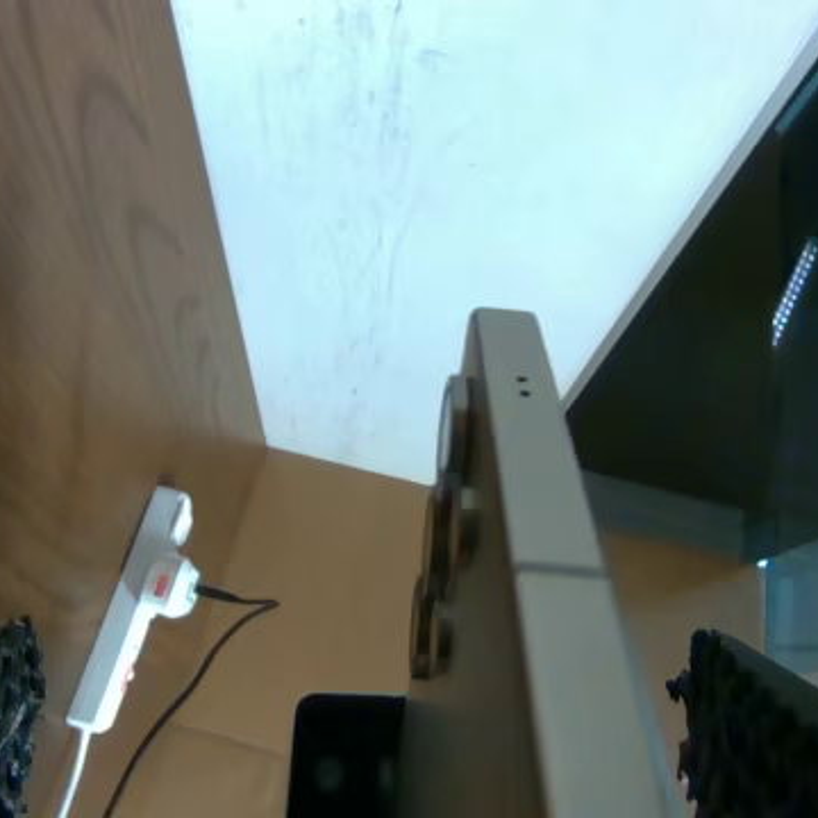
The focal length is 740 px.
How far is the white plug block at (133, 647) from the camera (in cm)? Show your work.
Physical span ≈ 20.5 cm
Opposite edges: (101, 730), (190, 503)
Span in the image = √((190 − 101)² + (730 − 503)²) = 244 px
Depth = focal length × physical span ÷ span in the image = 740 × 20.5 ÷ 244 = 62.2 cm
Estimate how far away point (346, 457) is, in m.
1.13
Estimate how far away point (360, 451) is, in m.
1.09
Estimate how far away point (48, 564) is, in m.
0.49
